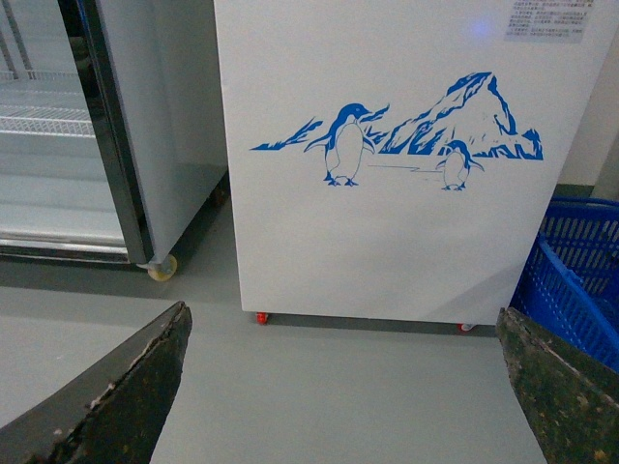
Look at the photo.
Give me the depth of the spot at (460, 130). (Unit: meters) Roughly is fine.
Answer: Its depth is about 0.54m.
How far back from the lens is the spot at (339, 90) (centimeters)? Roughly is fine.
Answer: It's about 53cm away.
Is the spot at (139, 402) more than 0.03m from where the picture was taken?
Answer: Yes
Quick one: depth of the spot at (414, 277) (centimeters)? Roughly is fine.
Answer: I'd say 67cm.
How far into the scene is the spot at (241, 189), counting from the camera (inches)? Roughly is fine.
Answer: 24in, roughly.
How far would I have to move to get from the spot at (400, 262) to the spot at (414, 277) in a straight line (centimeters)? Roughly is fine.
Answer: Roughly 4cm.
